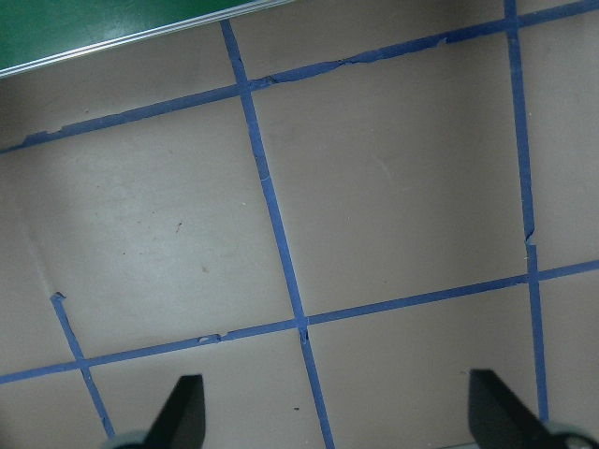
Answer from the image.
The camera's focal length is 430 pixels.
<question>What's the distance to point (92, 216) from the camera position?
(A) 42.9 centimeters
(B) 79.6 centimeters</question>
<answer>A</answer>
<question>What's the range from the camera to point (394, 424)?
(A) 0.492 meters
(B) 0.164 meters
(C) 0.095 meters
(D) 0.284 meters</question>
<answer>A</answer>
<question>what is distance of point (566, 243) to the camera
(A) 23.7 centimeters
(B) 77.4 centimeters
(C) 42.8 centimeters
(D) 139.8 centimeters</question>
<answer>C</answer>
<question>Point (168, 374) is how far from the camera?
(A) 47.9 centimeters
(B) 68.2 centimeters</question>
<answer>A</answer>
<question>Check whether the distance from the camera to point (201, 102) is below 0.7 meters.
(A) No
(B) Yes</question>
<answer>B</answer>
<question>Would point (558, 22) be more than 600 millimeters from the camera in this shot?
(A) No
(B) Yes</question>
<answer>A</answer>
